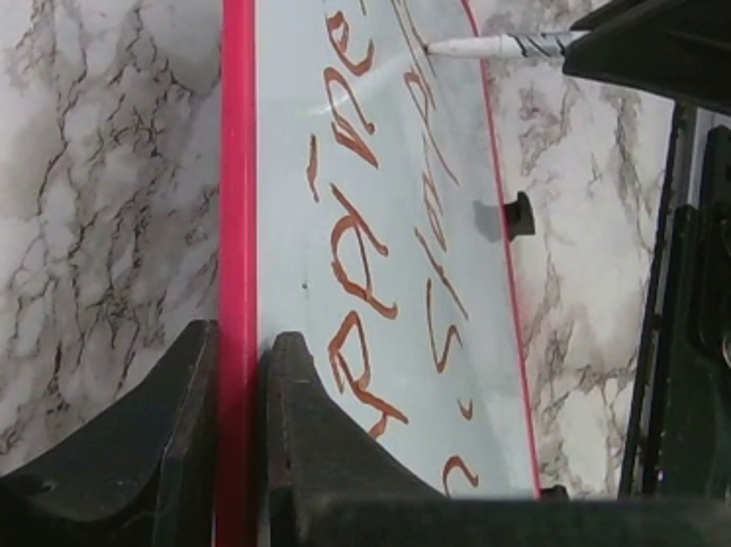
In the real scene, the spot at 198,336 and the spot at 567,342 are separated by 36.0 cm, point to point.
The z-distance from the camera to the spot at 77,24 is 34.1 cm.
Judging by eye, the spot at 534,314 is 45.3 cm from the camera.
From where the picture was taken, the spot at 518,263 is about 45.9 cm away.
The 3D distance between the spot at 534,314 and the spot at 630,155 comes to 17.3 cm.
Between the spot at 630,155 and the spot at 469,175, the one that lies farther from the camera is the spot at 630,155.
The depth of the spot at 567,342 is 46.2 cm.
The range from the camera to the spot at 198,336 is 13.4 cm.
